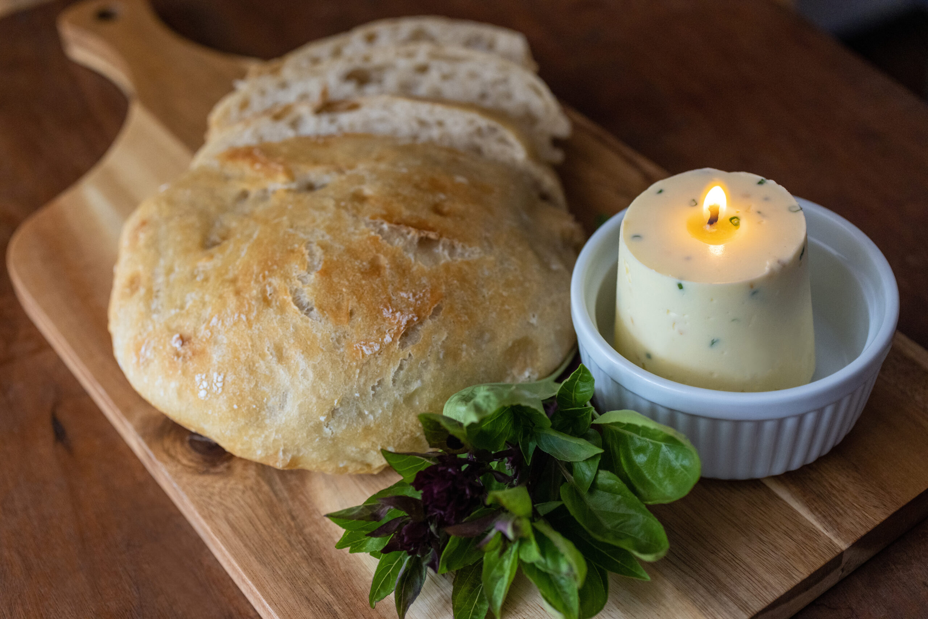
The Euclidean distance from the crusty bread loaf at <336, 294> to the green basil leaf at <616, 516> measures 11.6 cm.
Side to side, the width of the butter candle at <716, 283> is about 6.0 cm.
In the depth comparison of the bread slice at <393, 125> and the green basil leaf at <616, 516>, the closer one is the green basil leaf.
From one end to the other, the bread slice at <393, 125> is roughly 13.2 cm.
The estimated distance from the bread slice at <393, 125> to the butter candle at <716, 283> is 17.3 cm.
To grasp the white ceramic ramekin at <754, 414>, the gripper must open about 9.2 cm.
